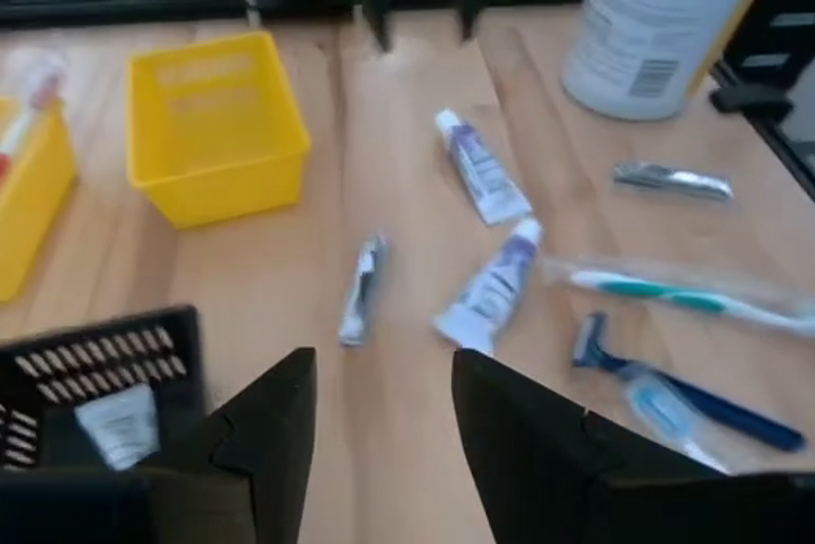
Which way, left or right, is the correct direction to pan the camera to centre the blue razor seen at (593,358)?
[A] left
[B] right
[B] right

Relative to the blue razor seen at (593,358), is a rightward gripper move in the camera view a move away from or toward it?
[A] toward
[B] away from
[A] toward

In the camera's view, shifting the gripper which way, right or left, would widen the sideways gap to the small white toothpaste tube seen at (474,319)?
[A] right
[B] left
[B] left

